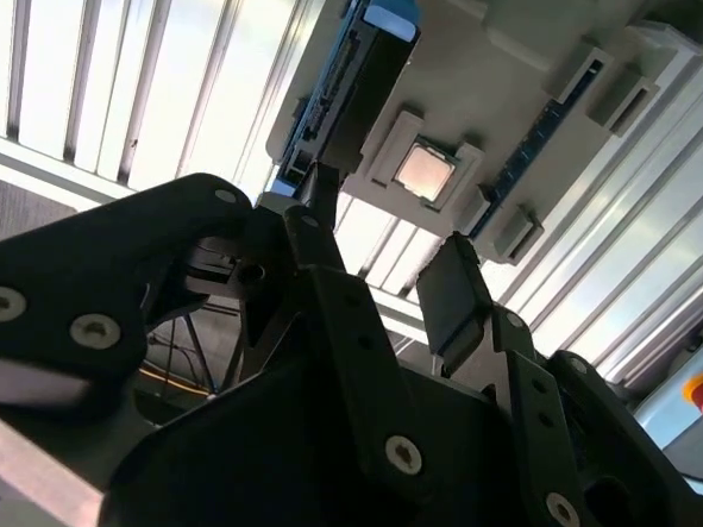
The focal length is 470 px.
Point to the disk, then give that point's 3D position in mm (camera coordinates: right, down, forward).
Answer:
(345,88), at (-2, -61, 163)

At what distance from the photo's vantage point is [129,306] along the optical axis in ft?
0.231

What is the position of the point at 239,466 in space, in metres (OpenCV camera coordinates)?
(-0.014, 0.026, 0.061)

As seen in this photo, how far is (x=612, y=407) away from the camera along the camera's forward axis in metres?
0.103

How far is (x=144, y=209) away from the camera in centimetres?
8.9

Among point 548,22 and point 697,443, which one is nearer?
point 548,22

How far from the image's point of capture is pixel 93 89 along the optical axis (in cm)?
32.0

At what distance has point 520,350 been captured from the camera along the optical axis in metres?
0.109

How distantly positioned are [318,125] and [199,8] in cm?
18.2

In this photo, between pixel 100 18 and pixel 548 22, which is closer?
pixel 548 22

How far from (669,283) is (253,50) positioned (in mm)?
372

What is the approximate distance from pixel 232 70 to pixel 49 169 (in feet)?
0.538

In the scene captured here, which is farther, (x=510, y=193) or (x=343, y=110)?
(x=510, y=193)

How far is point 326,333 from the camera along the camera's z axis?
0.080 meters

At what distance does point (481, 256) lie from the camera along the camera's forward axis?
1.226 feet

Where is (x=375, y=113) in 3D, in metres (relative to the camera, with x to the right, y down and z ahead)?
(0.009, -0.053, 0.167)

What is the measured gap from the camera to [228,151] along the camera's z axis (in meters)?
0.341

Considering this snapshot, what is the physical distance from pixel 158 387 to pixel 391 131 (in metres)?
1.603
